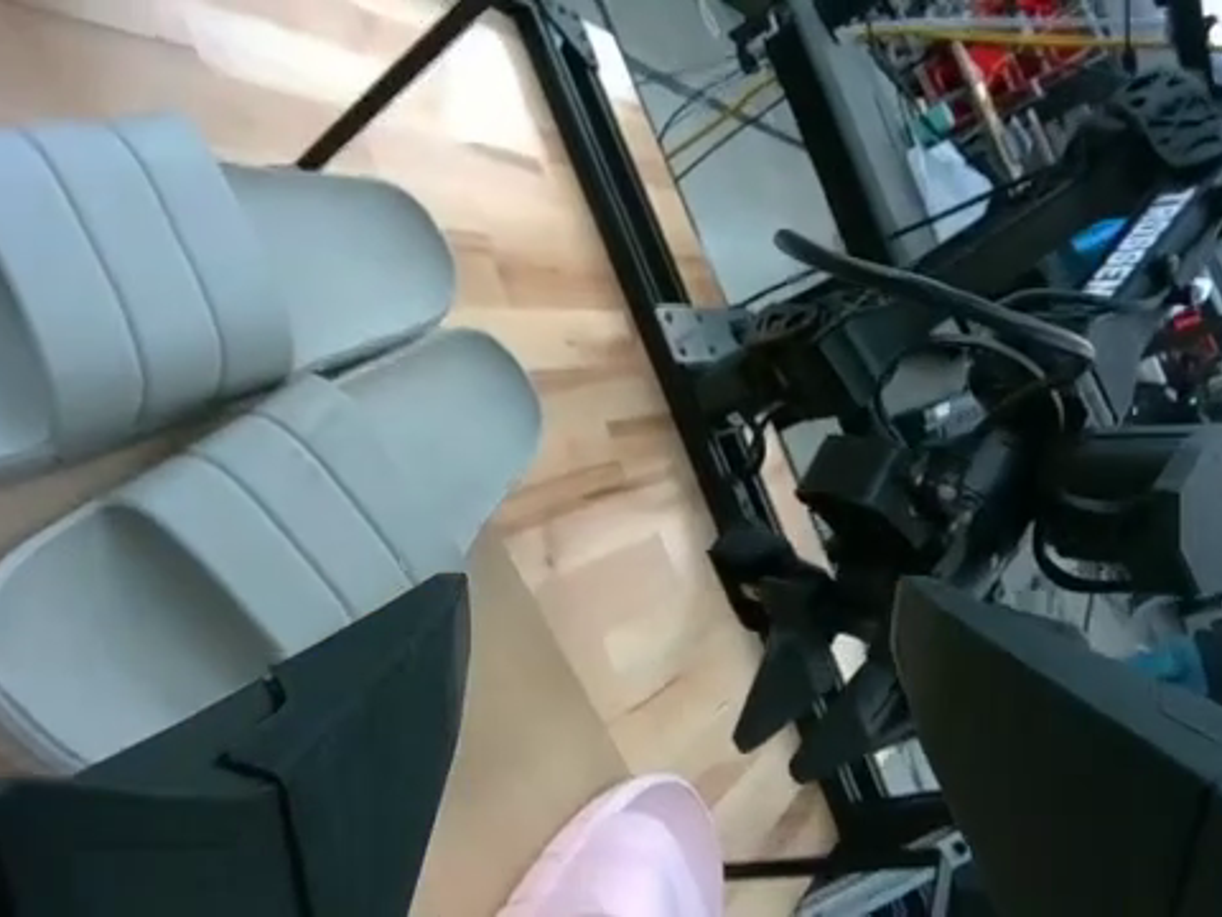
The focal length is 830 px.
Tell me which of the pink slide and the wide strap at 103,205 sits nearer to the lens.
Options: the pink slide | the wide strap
the wide strap
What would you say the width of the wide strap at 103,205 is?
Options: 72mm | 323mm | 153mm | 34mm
72mm
